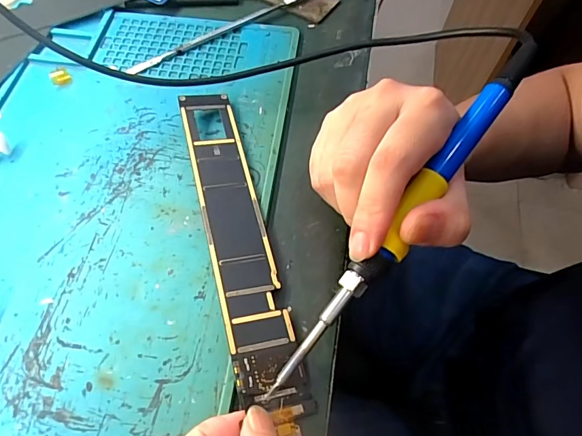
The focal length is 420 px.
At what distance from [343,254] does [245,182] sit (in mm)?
76

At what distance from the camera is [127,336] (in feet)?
0.723

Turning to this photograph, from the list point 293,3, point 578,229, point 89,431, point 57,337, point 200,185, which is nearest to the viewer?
point 89,431

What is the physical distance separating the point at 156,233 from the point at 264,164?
8.3cm

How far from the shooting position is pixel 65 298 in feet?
0.750

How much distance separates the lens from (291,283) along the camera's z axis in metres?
0.243

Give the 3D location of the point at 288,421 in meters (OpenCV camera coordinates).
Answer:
(-0.002, 0.098, 0.202)

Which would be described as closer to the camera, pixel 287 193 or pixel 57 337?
pixel 57 337

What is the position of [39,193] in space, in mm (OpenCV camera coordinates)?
(-163, -16, 261)

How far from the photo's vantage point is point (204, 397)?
208 millimetres

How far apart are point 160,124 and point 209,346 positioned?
16.1 cm

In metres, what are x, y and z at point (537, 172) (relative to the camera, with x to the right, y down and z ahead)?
(0.225, -0.042, 0.406)

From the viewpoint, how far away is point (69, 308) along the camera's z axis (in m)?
0.226

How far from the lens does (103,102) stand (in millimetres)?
302

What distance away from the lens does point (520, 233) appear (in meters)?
1.131

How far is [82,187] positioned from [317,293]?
16.5 cm

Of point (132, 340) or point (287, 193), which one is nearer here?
point (132, 340)

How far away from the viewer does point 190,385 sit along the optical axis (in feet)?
0.689

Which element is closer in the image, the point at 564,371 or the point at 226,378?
the point at 226,378

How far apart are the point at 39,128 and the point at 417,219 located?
10.30 inches

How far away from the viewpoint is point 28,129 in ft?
0.939

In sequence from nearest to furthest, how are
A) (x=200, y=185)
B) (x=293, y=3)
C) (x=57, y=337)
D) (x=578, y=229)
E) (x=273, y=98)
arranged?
1. (x=57, y=337)
2. (x=200, y=185)
3. (x=273, y=98)
4. (x=293, y=3)
5. (x=578, y=229)

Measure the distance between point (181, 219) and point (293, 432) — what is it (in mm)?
136
